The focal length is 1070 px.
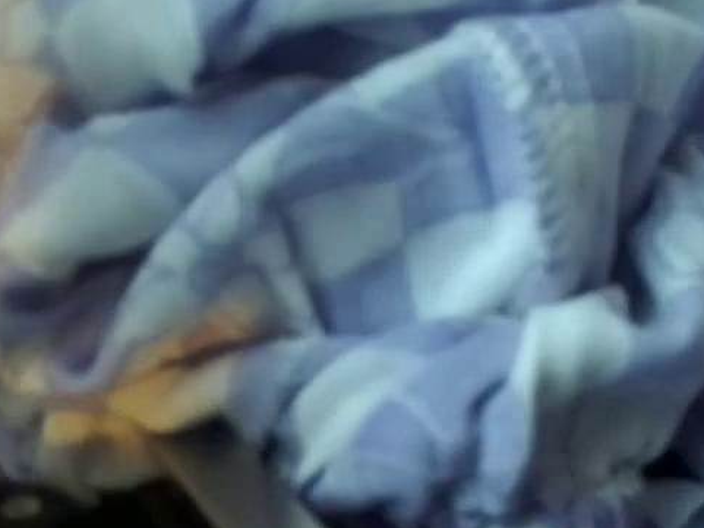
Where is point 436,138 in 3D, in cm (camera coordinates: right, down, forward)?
(0.8, -1.2, 10.4)

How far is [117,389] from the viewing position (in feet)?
0.347

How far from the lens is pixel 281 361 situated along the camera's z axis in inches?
4.13

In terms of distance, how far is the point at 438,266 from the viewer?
10.6 cm

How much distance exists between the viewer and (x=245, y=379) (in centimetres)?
10.5

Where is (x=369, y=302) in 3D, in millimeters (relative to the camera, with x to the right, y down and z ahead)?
(1, 4, 107)

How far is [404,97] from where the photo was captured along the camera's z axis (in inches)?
4.04

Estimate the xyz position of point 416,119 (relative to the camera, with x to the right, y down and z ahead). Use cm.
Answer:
(0.6, -1.4, 10.3)

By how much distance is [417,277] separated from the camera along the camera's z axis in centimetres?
10.6

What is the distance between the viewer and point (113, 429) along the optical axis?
0.355 ft

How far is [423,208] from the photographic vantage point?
0.105m

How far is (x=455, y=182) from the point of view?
0.105m
